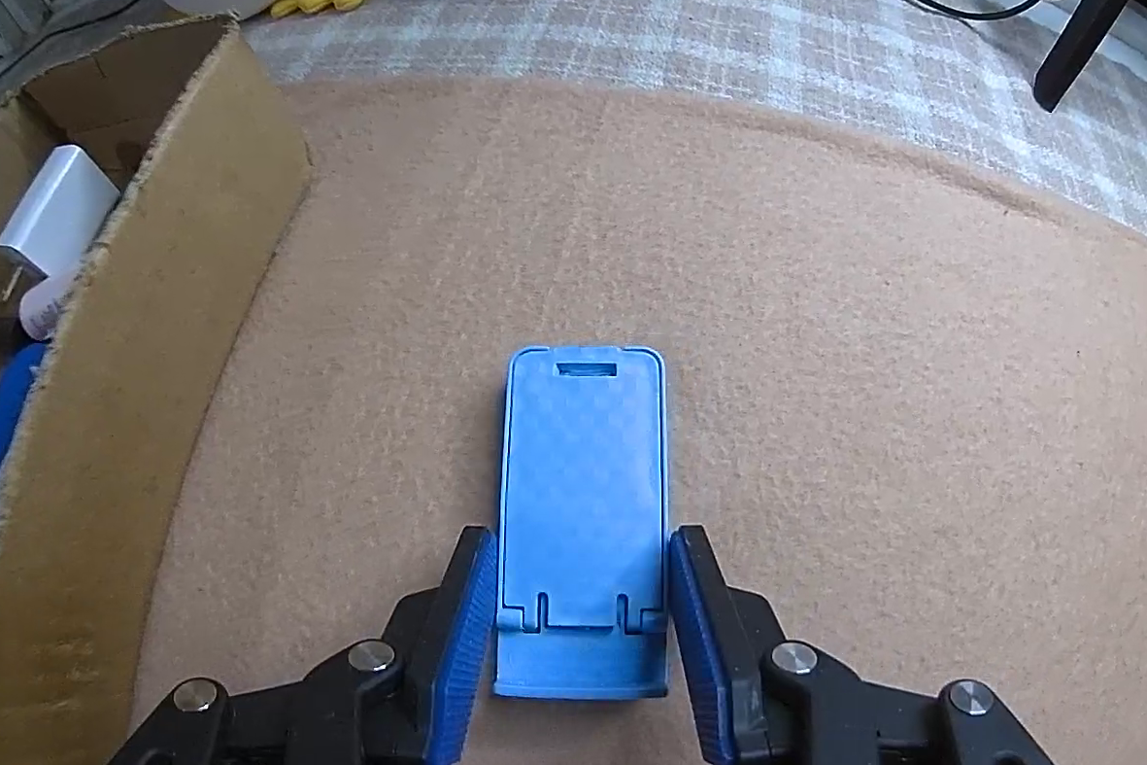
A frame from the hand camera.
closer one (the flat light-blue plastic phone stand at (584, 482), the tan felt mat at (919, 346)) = The flat light-blue plastic phone stand
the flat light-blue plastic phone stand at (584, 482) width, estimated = 0.034 m
